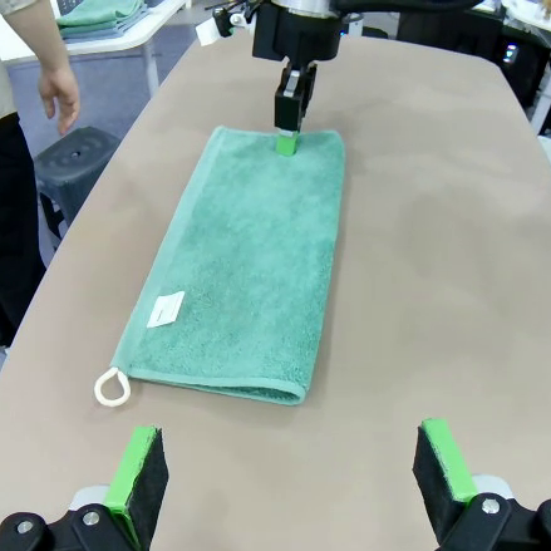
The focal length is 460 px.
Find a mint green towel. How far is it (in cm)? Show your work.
Pixel: (247, 245)
Edge pixels: (156, 258), (328, 285)
Span in pixels = sqrt((328 - 156)^2 + (285 - 258)^2) = 174 px
Physical span ≈ 16.7 cm
Distance from the camera = focal length * physical span / span in pixels = 460 * 16.7 / 174 = 44.1 cm
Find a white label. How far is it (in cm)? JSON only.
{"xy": [167, 306], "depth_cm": 39.6}
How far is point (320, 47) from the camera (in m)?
0.418
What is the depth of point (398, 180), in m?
0.512
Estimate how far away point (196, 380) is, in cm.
35.1
